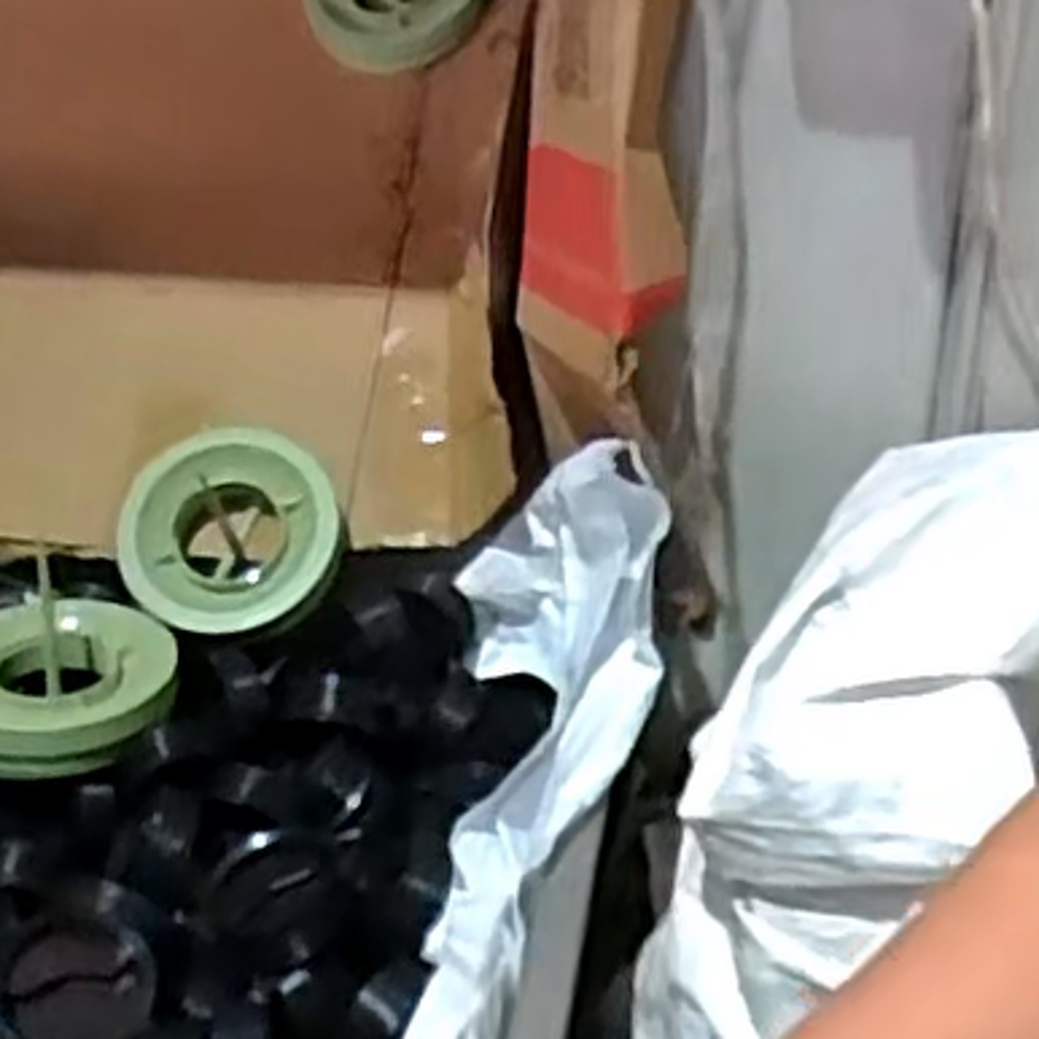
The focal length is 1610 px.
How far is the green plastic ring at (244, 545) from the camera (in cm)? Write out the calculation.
Edge pixels: (114, 532), (345, 532)
Real size ~ 14.0 cm
Size in the image = 345 - 114 = 231 px
Depth = focal length * real size / size in the image = 1610 * 14.0 / 231 = 97.6 cm
